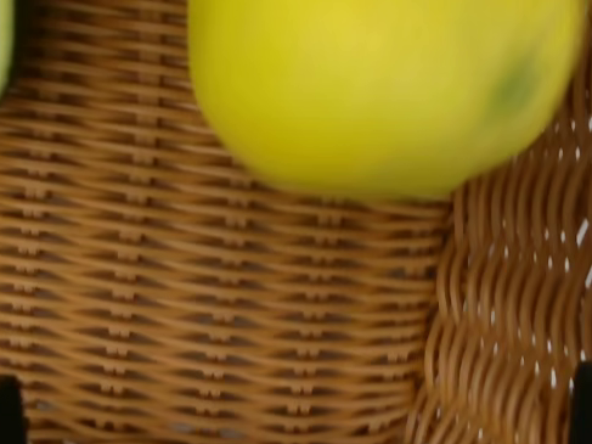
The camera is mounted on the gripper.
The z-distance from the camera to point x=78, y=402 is 21.6 centimeters.
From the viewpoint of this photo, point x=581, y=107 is 18.4 centimeters away.
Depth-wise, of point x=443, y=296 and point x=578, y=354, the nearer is point x=578, y=354.
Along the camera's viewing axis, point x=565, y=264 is 18.6 centimeters out.
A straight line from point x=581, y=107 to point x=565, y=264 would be 3.9 centimeters long.
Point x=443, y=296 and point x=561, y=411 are 4.5 centimeters apart.
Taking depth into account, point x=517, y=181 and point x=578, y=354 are 4.7 centimeters apart.
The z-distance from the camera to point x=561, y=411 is 18.3 centimeters.
